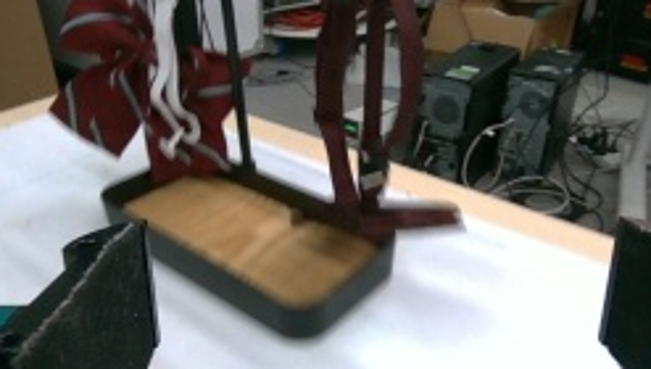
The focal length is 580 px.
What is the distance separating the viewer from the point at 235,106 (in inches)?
16.29

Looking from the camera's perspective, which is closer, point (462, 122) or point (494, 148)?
point (462, 122)

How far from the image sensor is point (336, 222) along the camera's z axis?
0.395m

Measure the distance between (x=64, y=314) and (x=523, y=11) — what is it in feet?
9.061

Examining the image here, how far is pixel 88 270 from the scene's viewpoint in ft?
0.257

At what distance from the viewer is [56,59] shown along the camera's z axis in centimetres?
231.7

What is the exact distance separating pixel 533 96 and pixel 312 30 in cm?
141.4

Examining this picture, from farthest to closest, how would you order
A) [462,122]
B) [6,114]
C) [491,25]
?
[491,25] > [462,122] > [6,114]

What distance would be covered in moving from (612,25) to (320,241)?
2629 mm

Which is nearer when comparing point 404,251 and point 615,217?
point 404,251

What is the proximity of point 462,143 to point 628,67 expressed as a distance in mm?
1473

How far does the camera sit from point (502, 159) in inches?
70.24

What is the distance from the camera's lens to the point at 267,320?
1.048 feet

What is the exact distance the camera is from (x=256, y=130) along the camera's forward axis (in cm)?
61.0

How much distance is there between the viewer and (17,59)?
187.9 cm

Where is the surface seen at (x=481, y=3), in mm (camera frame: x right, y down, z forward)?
(678, -784, 2572)

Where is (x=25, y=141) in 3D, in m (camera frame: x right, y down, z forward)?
(-0.289, -0.041, 0.550)

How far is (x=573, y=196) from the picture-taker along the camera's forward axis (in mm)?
1711

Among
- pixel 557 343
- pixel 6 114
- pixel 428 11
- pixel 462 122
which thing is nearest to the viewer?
pixel 557 343

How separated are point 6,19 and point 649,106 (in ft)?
6.402

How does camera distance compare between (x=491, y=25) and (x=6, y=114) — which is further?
(x=491, y=25)

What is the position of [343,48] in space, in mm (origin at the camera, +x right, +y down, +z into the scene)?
(10, -74, 321)
